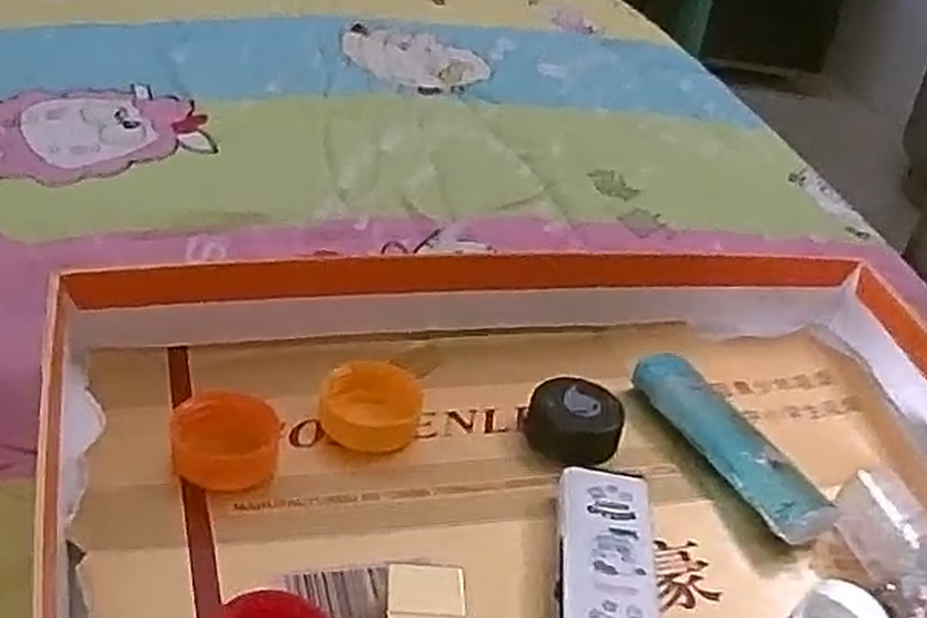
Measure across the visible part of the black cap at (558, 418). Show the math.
Actual span ≈ 3.1 cm
Edge pixels: (523, 407), (621, 440)
Apparent span = √((621 - 523)² + (440 - 407)²) = 103 px
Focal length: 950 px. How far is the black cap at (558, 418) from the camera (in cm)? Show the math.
Distance = focal length × actual span / apparent span = 950 × 3.1 / 103 = 28.6 cm
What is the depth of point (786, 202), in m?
0.443
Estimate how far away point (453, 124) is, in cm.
45.2
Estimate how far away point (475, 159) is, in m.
0.422
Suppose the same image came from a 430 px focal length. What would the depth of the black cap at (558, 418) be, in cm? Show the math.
Distance = focal length × actual span / apparent span = 430 × 3.1 / 103 = 12.9 cm
